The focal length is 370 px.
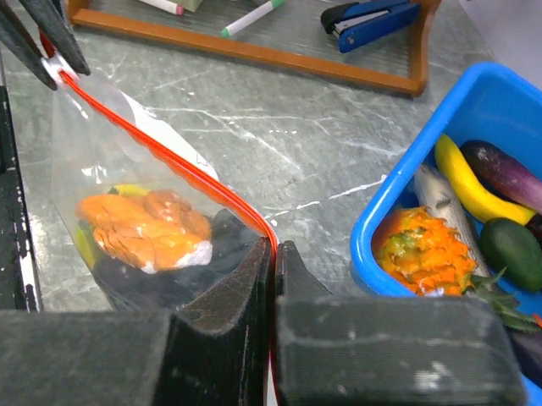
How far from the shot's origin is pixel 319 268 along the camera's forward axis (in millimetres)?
426

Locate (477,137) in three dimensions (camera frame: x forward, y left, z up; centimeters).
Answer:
(46.7, -27.1, 8.6)

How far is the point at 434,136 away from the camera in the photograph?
0.357 meters

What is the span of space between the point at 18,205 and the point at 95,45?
0.766 ft

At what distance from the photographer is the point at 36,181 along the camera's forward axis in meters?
0.426

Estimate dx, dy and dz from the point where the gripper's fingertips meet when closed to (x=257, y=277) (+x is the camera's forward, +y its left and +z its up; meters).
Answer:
(-0.050, 0.006, -0.002)

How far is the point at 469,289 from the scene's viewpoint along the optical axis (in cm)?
36.2

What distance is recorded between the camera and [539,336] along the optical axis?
1.200 feet

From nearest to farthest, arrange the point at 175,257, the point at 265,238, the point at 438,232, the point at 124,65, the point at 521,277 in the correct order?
the point at 265,238
the point at 175,257
the point at 438,232
the point at 521,277
the point at 124,65

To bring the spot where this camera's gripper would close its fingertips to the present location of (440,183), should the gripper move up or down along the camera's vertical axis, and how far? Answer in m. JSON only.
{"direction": "up", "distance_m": 0.041}

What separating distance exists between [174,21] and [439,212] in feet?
1.421

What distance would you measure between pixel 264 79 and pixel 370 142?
0.171 m

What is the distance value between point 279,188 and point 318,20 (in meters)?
0.280

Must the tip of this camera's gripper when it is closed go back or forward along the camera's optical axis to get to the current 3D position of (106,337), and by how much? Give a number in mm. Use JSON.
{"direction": "back", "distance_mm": 116}

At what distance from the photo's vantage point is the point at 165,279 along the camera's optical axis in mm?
199

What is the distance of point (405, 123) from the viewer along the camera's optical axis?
0.513 m

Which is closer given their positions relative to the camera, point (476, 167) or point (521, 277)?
point (521, 277)

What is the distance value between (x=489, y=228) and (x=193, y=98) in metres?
0.405

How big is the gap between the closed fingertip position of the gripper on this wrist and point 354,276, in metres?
0.293

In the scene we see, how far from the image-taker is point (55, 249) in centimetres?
40.2

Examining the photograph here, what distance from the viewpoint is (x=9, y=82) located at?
46.5cm

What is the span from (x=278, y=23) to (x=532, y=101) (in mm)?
352

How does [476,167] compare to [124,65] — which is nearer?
[476,167]

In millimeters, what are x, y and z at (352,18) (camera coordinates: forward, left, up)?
(515, -117, 264)

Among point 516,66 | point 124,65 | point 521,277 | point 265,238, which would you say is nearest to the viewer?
point 265,238

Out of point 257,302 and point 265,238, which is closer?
point 257,302

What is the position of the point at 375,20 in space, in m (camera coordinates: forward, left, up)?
(0.507, -0.148, 0.257)
